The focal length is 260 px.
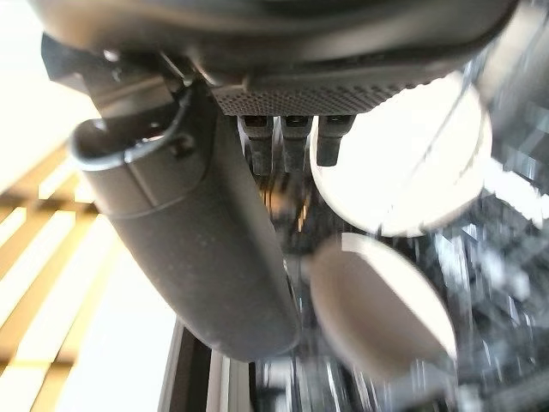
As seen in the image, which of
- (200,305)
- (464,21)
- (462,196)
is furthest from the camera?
(462,196)

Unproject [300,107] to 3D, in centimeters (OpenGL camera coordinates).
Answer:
(0.8, 3.3, -8.0)

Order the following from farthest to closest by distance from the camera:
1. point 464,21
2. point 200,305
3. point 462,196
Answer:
1. point 462,196
2. point 200,305
3. point 464,21

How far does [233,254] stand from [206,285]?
1.1 cm

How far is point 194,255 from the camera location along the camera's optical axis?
0.057 m

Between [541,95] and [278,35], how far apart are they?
1.060 ft

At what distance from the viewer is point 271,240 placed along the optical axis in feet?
0.240

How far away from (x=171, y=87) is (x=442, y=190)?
31.4 centimetres

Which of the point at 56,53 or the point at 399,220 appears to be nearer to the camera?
the point at 56,53

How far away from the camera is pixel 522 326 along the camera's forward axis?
259 millimetres

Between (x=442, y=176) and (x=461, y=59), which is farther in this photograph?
(x=442, y=176)

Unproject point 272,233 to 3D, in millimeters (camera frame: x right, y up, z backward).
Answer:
(-1, -5, -76)

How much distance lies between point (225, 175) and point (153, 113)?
0.67 inches

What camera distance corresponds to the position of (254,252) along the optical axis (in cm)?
6.4

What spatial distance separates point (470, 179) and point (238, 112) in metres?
0.280

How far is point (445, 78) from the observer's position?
0.275 metres

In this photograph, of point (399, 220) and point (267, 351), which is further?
point (399, 220)

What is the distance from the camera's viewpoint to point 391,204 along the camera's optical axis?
0.325m

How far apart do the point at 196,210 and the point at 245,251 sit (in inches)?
0.66

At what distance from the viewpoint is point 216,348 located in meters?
0.081

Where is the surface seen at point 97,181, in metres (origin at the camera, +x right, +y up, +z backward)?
(-0.032, 0.006, -0.047)

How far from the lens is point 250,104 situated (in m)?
0.078

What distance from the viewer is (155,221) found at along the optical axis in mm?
52
